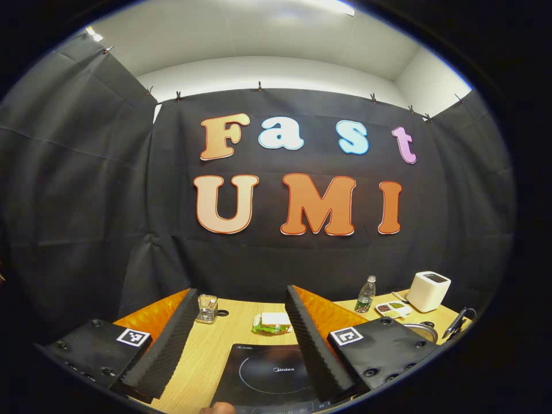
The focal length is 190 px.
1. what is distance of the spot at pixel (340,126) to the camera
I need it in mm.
910 millimeters
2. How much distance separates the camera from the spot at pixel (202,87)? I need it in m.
0.951 meters
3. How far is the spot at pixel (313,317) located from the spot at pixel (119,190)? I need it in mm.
874 millimeters
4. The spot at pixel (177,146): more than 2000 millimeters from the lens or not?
no
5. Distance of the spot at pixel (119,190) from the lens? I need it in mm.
590 millimeters
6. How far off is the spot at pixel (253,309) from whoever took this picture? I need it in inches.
26.4 inches
